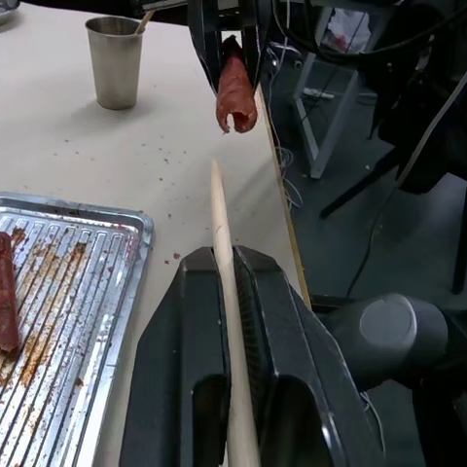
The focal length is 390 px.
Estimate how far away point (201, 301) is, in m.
0.070
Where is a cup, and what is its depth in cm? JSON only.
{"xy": [114, 41], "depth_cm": 39.7}
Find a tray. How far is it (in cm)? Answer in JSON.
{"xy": [30, 409], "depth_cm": 19.9}
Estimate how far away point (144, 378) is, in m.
0.061
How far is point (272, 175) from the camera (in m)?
0.387
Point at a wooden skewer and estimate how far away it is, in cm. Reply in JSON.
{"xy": [239, 447], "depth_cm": 6.2}
